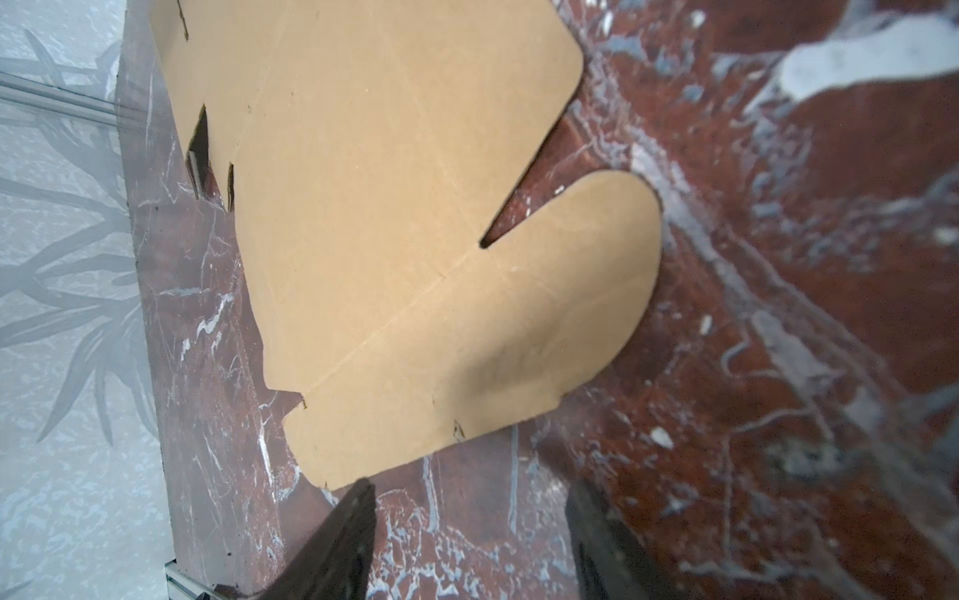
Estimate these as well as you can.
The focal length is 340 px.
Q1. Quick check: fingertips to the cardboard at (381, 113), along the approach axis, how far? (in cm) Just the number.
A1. 9.1

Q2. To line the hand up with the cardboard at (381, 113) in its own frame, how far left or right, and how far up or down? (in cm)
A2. 3.2 to the left / 9.0 up

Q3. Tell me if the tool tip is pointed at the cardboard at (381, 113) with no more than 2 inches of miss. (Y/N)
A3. N

